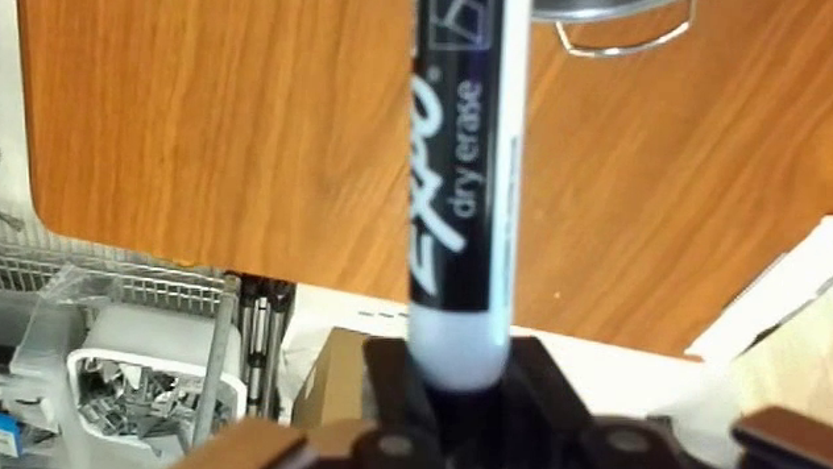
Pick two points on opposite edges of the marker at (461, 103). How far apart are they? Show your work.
Physical span ≈ 1.6 cm
Edges: (413, 102), (525, 106)
Span in the image = √((525 − 413)² + (106 − 102)²) = 112 px
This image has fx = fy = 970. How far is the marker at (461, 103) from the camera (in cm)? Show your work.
Distance = focal length × physical span ÷ span in the image = 970 × 1.6 ÷ 112 = 13.9 cm
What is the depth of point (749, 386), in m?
0.450
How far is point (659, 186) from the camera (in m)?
0.380
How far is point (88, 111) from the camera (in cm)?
38.4
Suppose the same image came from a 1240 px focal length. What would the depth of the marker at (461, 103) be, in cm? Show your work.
Distance = focal length × physical span ÷ span in the image = 1240 × 1.6 ÷ 112 = 17.7 cm
